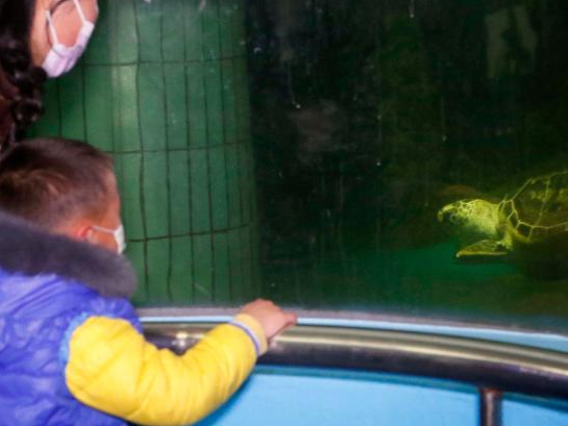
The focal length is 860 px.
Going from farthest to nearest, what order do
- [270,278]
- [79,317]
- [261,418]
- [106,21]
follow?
1. [270,278]
2. [106,21]
3. [261,418]
4. [79,317]

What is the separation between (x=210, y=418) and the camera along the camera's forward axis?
1439 mm

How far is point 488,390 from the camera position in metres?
1.24

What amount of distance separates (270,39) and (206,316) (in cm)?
332

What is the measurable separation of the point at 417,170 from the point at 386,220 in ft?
1.43

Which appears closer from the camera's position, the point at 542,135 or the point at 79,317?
the point at 79,317

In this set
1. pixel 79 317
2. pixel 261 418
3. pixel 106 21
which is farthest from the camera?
pixel 106 21

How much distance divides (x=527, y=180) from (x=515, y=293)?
0.82 metres

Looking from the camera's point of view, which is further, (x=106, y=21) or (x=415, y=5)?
(x=415, y=5)

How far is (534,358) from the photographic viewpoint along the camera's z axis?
1191mm

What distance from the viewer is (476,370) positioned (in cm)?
122

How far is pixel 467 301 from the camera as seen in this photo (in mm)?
5955

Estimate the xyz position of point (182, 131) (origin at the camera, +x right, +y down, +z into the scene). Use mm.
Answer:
(-432, -348, 3667)

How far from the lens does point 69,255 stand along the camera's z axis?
1019 millimetres

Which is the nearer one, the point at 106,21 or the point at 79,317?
the point at 79,317

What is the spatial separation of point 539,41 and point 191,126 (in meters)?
3.18

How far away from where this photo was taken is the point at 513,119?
241 inches

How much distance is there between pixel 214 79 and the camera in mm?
3709

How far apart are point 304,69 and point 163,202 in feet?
5.46

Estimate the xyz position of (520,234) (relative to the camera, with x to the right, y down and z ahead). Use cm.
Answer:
(156, 14, 570)

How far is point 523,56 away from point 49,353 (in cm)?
546

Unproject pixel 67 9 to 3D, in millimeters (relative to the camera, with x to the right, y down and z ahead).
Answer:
(-289, -271, 1137)

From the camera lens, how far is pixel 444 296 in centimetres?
604
